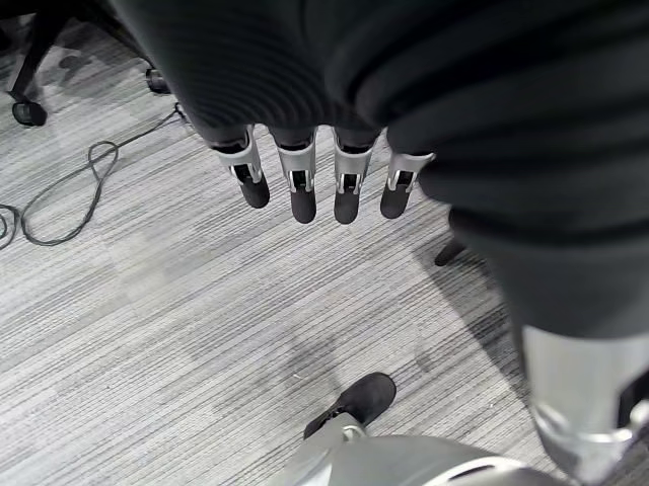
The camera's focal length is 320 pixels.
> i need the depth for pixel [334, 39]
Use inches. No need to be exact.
2 inches
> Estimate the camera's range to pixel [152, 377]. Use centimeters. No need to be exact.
57 centimeters
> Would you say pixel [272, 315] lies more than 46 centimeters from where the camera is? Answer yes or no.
yes
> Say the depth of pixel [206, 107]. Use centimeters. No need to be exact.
7 centimeters
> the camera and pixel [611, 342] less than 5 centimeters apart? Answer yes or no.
no
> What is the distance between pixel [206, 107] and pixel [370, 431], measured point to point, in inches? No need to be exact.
22 inches
